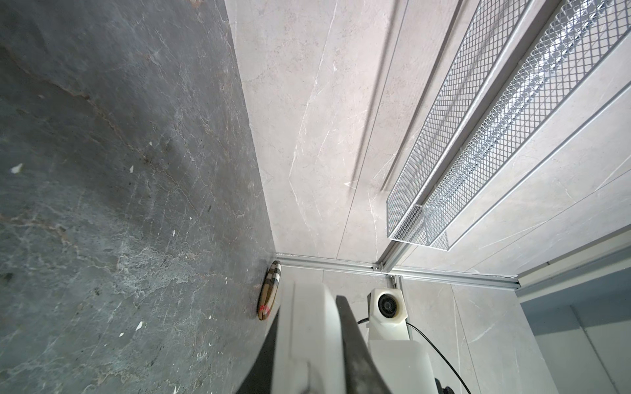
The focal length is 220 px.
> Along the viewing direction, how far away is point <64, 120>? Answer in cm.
Estimated at 11.1 cm.
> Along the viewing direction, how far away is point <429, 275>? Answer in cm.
Estimated at 87.3 cm.
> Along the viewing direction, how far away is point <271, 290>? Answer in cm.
Estimated at 58.6 cm.
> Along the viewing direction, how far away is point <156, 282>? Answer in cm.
Estimated at 18.8 cm.
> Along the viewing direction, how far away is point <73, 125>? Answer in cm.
Estimated at 11.5 cm.
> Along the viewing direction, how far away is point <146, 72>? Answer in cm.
Estimated at 15.8 cm.
